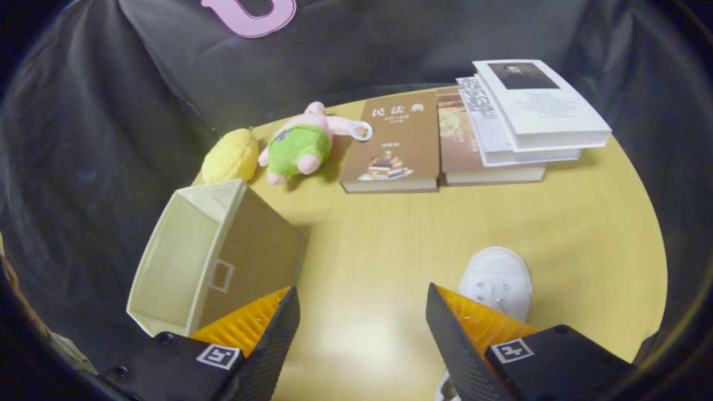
* **viewer distance to the surface at 244,278 (centimetres):** 28
* **the surface at 223,49 depth estimate (centimetres):** 60
* **nearer to lens (the surface at 483,45 / the surface at 426,193):** surface at 426,193
